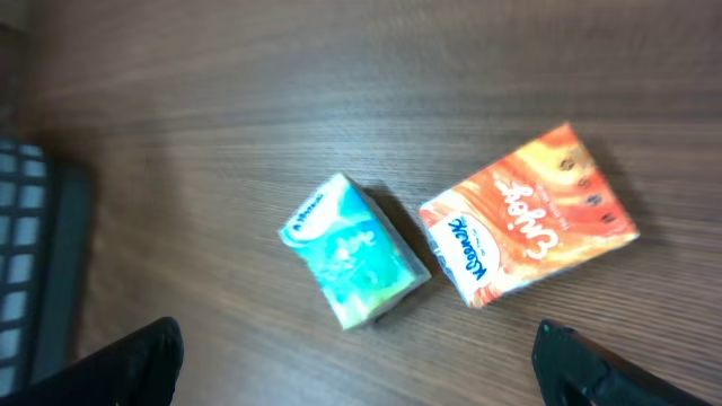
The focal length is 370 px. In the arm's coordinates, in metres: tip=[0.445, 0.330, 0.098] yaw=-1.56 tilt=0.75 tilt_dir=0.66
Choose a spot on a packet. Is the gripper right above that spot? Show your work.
Packet: pixel (533, 215)
Where the gripper would land: (460, 297)
Gap right in the picture ≈ 0.038 m
Gap up in the picture ≈ 0.037 m
Picture right, in the arm's axes = (cos(yaw), sin(yaw)) = (cos(-1.56), sin(-1.56)) = (0.011, -1.000)
Picture up, in the arm's axes = (-sin(yaw), cos(yaw)) = (1.000, 0.011)
Move = gap right × picture right + gap up × picture up = 0.038 × (0.011, -1.000) + 0.037 × (1.000, 0.011) = (0.037, -0.038) m
Goal = tip + move = (0.445, 0.330) + (0.037, -0.038) = (0.482, 0.292) m
Distance to move = √(0.037² + (-0.038)²) = 0.053 m
Lined up (within 0.02 m)? 0.053 ≥ 0.02, so no
